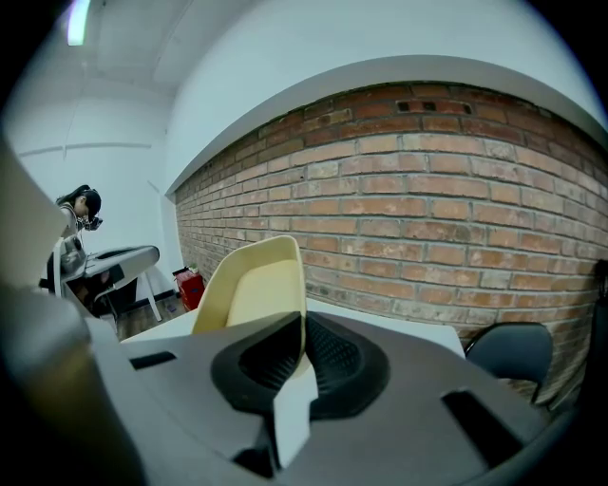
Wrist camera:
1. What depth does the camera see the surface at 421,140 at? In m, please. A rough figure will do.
0.26m
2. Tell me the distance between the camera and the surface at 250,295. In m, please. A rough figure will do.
0.17m
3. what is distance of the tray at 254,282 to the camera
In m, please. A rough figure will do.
0.18m
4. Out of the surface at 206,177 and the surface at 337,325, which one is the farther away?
the surface at 206,177
